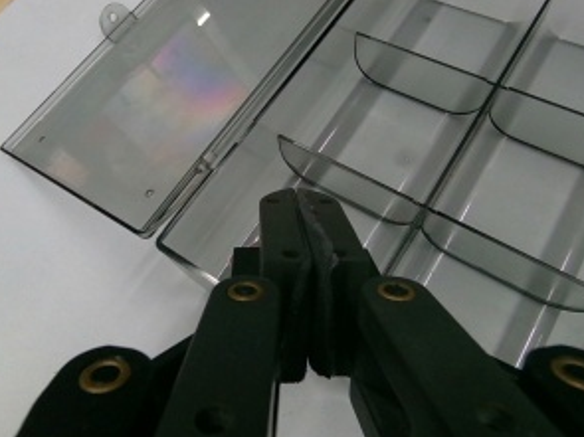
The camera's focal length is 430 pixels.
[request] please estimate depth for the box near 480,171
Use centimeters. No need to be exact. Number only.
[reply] 17
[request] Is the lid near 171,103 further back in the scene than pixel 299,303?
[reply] Yes
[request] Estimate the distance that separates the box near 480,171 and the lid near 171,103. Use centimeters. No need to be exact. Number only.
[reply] 14
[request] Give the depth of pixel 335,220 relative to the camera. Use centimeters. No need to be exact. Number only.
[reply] 10
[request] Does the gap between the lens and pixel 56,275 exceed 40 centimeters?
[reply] No
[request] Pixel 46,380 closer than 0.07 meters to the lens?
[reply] No
